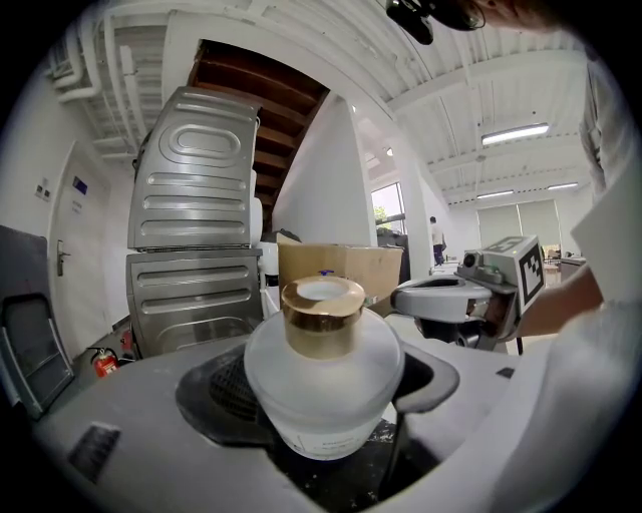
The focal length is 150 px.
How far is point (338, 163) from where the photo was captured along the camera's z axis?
4.203ft

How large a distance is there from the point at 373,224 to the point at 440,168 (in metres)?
3.087

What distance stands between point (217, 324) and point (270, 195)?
2027 mm

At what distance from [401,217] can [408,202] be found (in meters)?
2.976

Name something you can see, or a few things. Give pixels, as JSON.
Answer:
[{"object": "round frosted bottle", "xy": [323, 386]}]

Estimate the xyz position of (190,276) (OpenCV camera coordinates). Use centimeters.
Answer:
(-47.1, 7.3, 43.9)

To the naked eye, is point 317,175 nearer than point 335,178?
No

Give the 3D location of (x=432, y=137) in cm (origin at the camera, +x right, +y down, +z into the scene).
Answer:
(191.3, -204.1, 186.0)

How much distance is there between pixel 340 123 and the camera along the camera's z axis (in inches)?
48.34

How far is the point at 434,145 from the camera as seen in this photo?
6.734 ft

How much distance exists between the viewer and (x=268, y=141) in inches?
55.51

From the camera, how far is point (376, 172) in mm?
3569

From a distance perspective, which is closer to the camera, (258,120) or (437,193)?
(258,120)

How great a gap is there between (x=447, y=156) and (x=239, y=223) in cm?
395.2

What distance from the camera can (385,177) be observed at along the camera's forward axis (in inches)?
148.38

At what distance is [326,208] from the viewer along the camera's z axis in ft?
4.684

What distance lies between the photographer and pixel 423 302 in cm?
13.3

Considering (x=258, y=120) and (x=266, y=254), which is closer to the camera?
(x=258, y=120)
